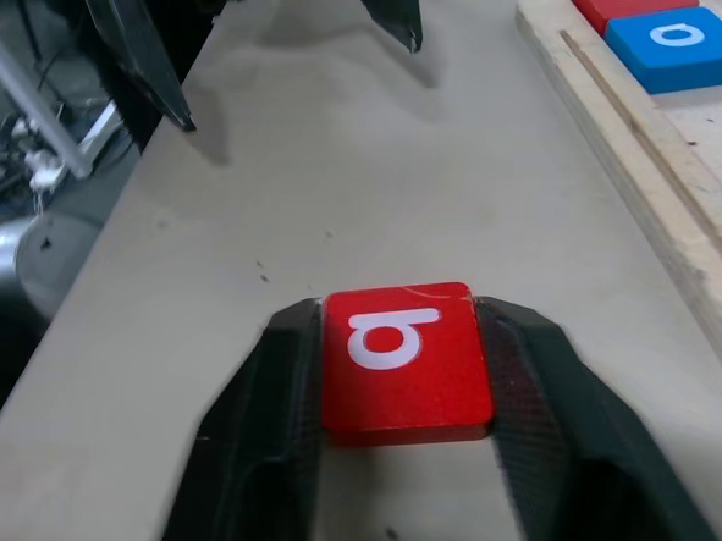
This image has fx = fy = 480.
Depth reading at the point at (406, 357)? No need to be exact.
9 centimetres
Find out if the point at (102, 316) is farther than 9.3 centimetres from the camera
Write 1 for yes and 0 for no.
1
The point at (523, 83) and the point at (448, 244): which is further from the camera?
The point at (523, 83)
How much is the distance from the point at (448, 244) to the point at (568, 396)? No need to be exact.
6 centimetres
What's the range from the camera to the point at (566, 279)? No need to be exact.
11 centimetres
How far is the point at (651, 215) from where the picture was taken? No need to be exact.
11 centimetres
From the point at (523, 83), how far is the point at (102, 316)? No need to be exact.
14 centimetres
